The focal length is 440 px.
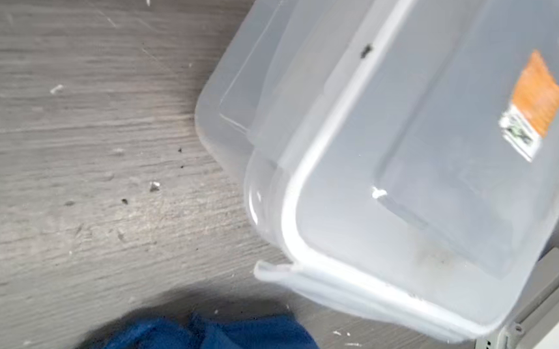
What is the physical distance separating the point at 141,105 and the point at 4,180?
0.05m

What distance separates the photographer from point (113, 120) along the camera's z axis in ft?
0.56

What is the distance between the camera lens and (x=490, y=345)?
0.46 meters

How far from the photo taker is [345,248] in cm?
14.1

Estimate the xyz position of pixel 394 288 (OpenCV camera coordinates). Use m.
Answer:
(0.042, 0.038, 0.161)

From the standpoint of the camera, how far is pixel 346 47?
4.38 inches

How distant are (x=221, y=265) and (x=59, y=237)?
0.08 meters

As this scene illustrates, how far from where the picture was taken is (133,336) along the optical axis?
0.21 metres

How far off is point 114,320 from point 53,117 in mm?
96

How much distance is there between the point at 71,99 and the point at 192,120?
0.157 ft

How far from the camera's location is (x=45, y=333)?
192 millimetres

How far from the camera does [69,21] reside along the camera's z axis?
0.487 ft

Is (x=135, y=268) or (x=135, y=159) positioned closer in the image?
(x=135, y=159)

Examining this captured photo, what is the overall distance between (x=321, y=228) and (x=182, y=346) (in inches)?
4.77

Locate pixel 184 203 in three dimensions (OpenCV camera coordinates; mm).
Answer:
(-43, 12, 203)

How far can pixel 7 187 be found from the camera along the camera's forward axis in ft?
0.52

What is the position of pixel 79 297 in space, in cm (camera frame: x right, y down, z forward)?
(-8.5, 4.8, 19.3)

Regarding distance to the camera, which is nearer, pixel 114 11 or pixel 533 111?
pixel 114 11

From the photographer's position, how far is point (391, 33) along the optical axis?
10.9 centimetres

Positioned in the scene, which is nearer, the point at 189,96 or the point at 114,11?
the point at 114,11

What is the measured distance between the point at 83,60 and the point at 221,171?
76 mm

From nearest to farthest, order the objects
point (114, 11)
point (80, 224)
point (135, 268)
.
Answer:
point (114, 11), point (80, 224), point (135, 268)

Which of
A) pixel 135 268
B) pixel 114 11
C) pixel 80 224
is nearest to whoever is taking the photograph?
pixel 114 11
